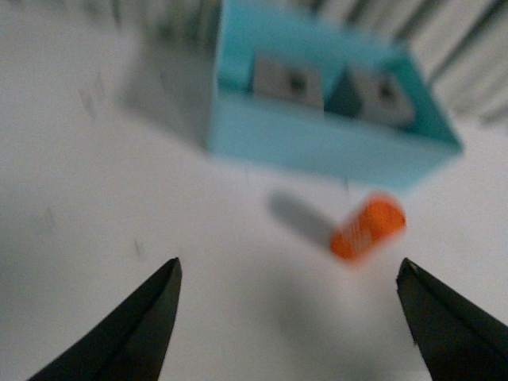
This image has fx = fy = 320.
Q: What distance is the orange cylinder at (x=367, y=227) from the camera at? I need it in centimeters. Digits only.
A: 32.5
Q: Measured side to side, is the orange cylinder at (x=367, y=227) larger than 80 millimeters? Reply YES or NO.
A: NO.
